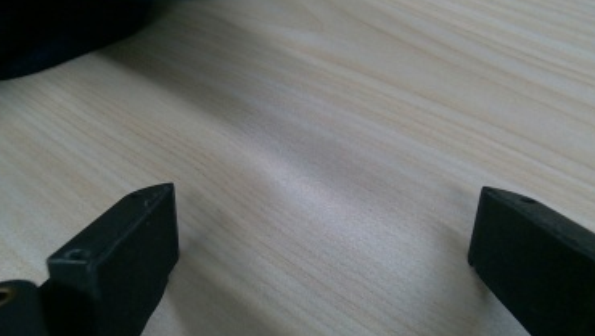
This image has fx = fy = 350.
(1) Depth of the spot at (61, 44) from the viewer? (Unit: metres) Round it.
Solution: 0.14 metres
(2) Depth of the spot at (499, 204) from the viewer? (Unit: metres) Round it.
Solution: 0.08 metres
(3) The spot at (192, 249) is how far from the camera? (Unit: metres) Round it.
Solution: 0.10 metres
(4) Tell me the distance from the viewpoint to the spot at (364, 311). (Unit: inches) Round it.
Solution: 4 inches
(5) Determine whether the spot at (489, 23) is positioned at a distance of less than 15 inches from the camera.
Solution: yes
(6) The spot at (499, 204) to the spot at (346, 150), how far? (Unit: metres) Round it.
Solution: 0.05 metres
